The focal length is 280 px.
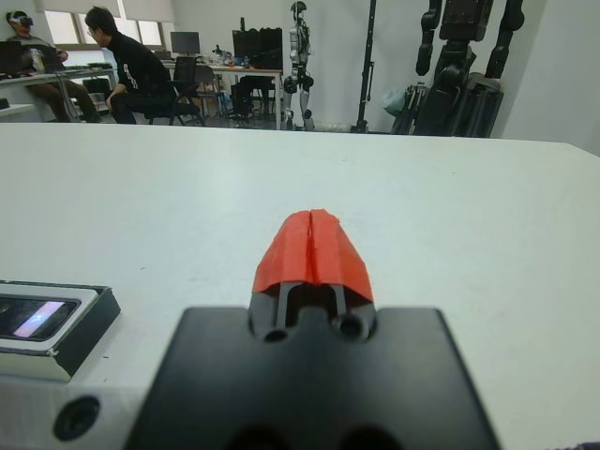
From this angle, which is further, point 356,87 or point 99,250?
point 356,87

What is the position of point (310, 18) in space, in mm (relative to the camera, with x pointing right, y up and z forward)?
(13, 1667, 2062)

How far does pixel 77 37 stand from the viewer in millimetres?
2498

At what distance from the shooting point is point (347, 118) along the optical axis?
240.5 cm

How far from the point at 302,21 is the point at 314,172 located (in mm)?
2011

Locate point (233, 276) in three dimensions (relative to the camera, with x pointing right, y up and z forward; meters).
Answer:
(-0.054, -0.024, 0.202)

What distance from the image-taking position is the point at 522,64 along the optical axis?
1581 mm

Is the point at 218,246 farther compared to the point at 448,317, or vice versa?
the point at 218,246

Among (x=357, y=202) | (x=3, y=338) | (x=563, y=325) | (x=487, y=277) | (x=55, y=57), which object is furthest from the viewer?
(x=55, y=57)

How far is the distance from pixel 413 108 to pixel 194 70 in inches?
64.06

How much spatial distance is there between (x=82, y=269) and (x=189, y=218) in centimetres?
9.6

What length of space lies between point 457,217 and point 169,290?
271mm

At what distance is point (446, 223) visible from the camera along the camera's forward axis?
27.4 centimetres

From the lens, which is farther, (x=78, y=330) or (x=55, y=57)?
(x=55, y=57)

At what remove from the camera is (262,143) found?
515 mm

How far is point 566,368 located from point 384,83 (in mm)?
2538

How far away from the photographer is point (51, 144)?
482mm

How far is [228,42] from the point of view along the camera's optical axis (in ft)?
8.708

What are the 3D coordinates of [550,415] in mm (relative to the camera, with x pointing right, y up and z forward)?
(111, -79, 124)

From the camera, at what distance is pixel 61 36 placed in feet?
7.812

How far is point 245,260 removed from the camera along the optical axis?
8.59 inches

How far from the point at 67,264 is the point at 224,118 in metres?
2.977

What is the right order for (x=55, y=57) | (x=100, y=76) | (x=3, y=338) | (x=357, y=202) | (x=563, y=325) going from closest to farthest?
(x=3, y=338) < (x=563, y=325) < (x=357, y=202) < (x=55, y=57) < (x=100, y=76)
